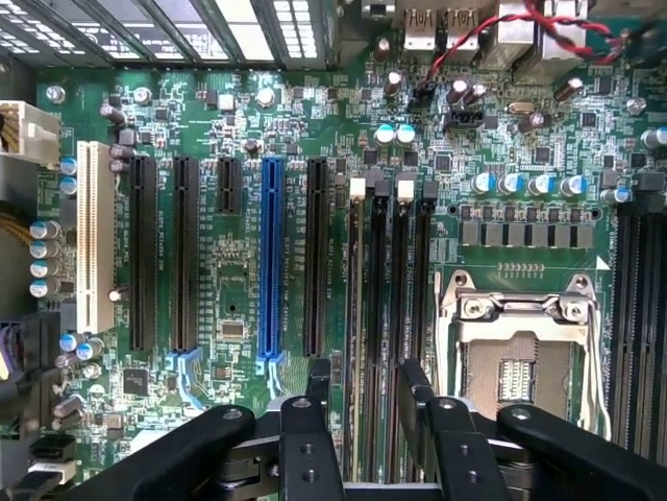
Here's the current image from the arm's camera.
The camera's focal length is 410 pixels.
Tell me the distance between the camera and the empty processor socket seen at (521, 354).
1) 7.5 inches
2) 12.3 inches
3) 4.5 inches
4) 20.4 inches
1
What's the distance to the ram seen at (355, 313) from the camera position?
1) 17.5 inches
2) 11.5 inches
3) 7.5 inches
3
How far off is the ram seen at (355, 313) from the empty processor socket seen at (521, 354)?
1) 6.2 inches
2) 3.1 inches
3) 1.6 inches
2
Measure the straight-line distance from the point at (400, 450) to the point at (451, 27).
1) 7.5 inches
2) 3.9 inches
1
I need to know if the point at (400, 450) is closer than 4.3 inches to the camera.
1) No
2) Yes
1
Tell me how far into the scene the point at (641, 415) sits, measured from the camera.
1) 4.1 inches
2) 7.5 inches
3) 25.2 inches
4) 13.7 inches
2
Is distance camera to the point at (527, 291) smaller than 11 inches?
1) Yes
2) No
1
